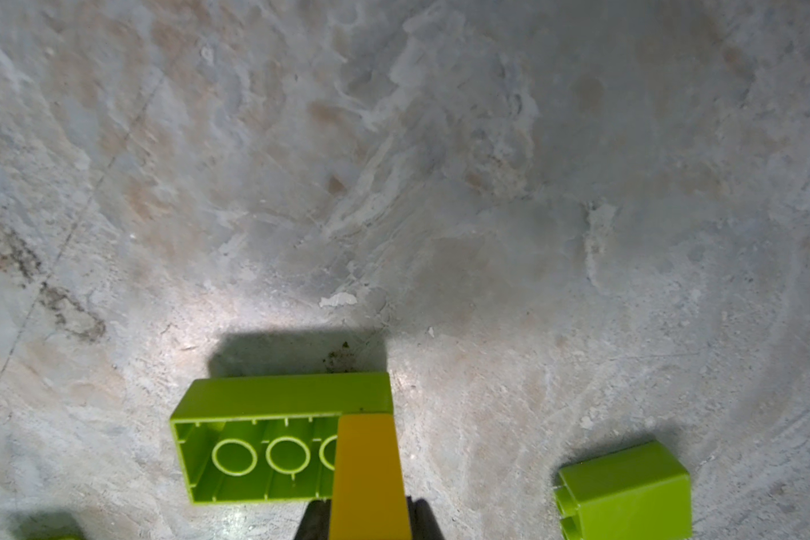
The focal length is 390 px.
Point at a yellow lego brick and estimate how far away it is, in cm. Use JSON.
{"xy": [369, 518], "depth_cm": 7.4}
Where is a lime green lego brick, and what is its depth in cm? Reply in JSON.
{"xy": [621, 494], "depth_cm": 13.7}
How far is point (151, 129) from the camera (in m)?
0.101
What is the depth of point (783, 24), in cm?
9.9
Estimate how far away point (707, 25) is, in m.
0.098
